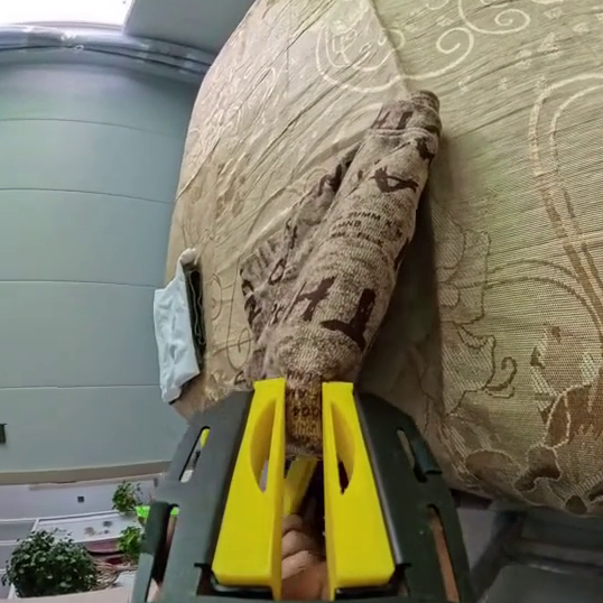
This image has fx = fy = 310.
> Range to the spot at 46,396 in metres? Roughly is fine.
1.2
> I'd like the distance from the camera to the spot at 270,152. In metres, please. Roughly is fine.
0.6
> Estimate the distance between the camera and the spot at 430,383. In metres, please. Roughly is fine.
0.3
